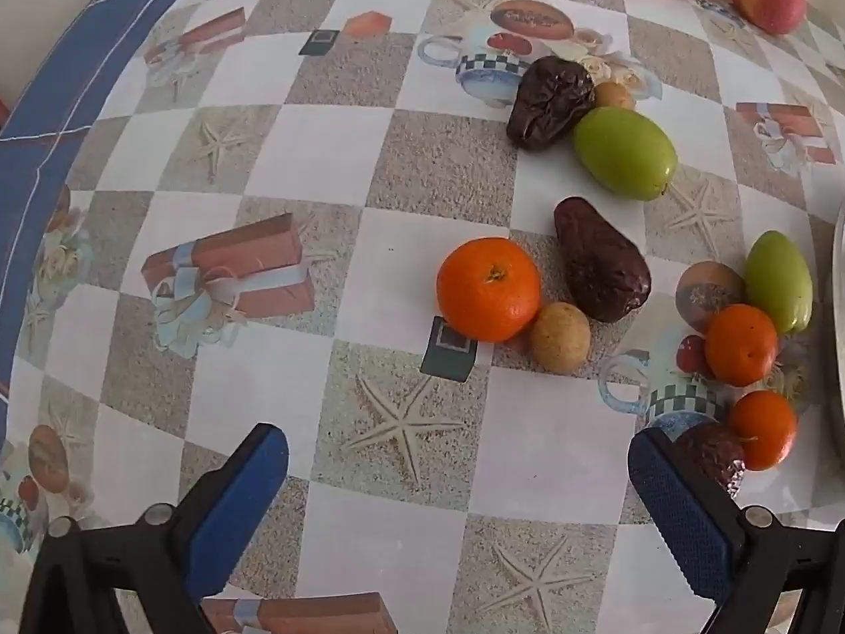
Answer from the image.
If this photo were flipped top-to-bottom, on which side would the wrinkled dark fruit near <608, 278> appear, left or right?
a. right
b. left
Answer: a
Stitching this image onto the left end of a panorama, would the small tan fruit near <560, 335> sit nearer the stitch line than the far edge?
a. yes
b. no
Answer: a
